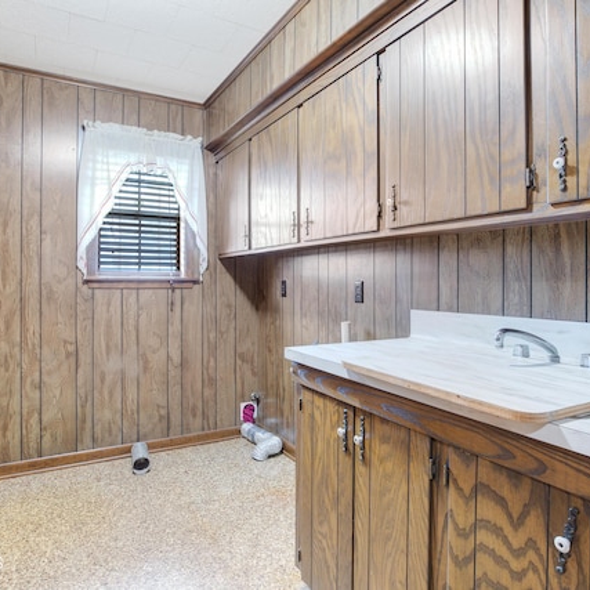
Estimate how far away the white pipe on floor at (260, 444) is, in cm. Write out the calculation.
Opposite edges: (242, 437), (279, 437)
True size ≈ 26.8 cm
Size in the image = 279 - 242 = 37 px
Focal length ≈ 450 px
Depth = focal length × true size / size in the image = 450 × 26.8 / 37 = 325.9 cm
